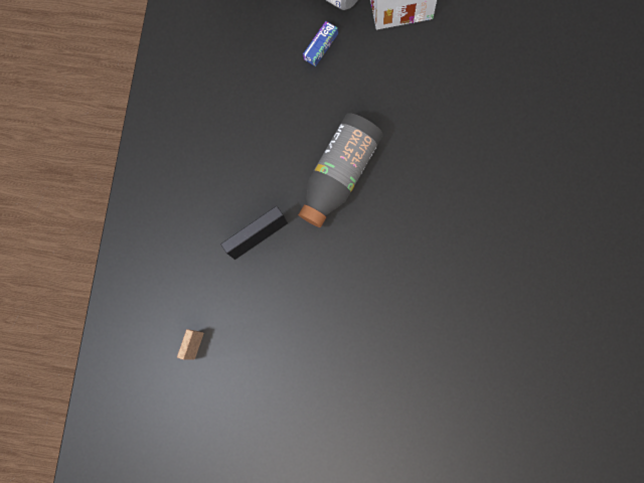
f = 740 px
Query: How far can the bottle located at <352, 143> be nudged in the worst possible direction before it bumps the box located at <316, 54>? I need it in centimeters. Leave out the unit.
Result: 8.1
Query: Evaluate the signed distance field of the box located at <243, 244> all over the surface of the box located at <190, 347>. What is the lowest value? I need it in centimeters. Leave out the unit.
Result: 9.4
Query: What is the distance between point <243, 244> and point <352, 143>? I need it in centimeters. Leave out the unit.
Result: 17.0
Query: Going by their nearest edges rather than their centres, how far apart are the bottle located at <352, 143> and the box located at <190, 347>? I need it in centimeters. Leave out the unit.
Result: 17.7
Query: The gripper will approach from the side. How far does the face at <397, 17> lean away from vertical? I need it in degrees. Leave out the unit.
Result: 0
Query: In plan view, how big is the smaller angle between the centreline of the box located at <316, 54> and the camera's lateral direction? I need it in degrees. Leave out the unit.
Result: 56
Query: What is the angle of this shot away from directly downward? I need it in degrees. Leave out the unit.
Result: 9
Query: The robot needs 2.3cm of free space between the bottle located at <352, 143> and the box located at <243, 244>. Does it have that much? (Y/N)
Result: N
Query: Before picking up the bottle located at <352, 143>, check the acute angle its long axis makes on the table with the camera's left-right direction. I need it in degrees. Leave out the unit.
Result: 61
